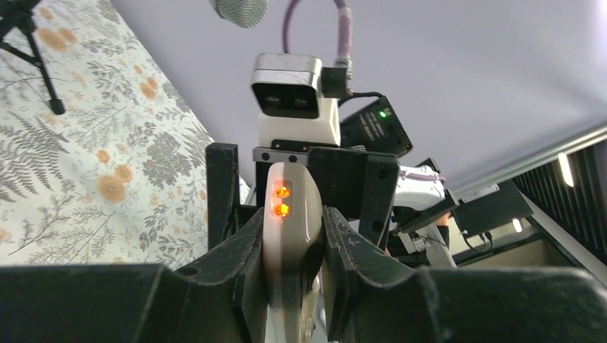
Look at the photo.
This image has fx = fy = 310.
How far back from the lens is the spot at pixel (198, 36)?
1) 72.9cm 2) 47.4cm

1

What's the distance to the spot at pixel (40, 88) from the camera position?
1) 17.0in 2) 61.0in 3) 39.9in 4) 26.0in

1

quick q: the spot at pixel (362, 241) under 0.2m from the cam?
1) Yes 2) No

1

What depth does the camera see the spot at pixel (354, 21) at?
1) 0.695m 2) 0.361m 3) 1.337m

1

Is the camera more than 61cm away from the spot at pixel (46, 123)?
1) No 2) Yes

1

